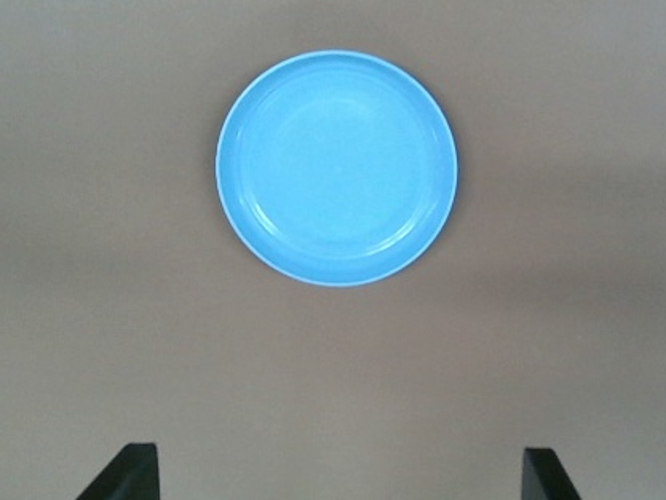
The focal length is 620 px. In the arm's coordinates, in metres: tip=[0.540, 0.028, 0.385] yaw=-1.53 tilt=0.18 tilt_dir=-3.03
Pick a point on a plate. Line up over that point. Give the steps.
Plate: pixel (336, 150)
Spot straight below the gripper: (363, 173)
Offset right in the picture: about -0.022 m
Offset up in the picture: about 0.020 m
Picture right, in the arm's axes = (cos(yaw), sin(yaw)) = (cos(-1.53), sin(-1.53)) = (0.041, -0.999)
Picture up, in the arm's axes = (-sin(yaw), cos(yaw)) = (0.999, 0.041)
Move = offset right * picture right + offset up * picture up = -0.022 * (0.041, -0.999) + 0.020 * (0.999, 0.041) = (0.019, 0.023) m
New position = tip + move = (0.540, 0.028) + (0.019, 0.023) = (0.559, 0.051) m
Length of the move = sqrt(0.019^2 + 0.023^2) = 0.030 m
Lined up already (within 0.02 m)? 0.030 >= 0.02, so no
